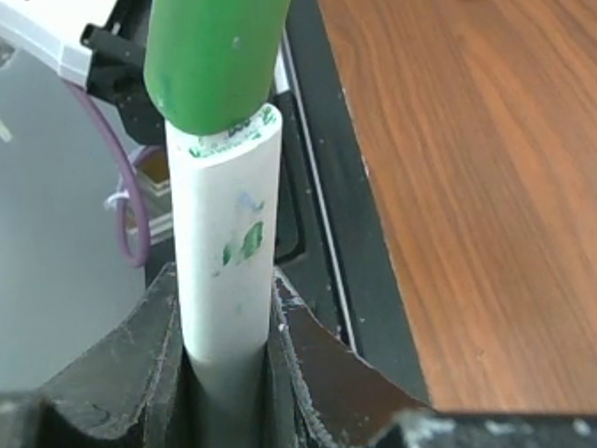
I need to know: is the spot at pixel <578, 443> over 60 mm from the camera?
No.
Would you say the spot at pixel <456, 52> lies more than 200 mm from where the camera is?
Yes.
I'd like the distance from the camera to the spot at pixel <365, 202>. Answer in a sentence.
Along the camera's viewing axis, the spot at pixel <365, 202> is 428 mm out.
Which lies at a shorter distance from the camera: the spot at pixel <387, 234> or the spot at pixel <183, 374>? Answer in a sentence.
In the depth comparison of the spot at pixel <387, 234> and the spot at pixel <183, 374>, the closer one is the spot at pixel <183, 374>.
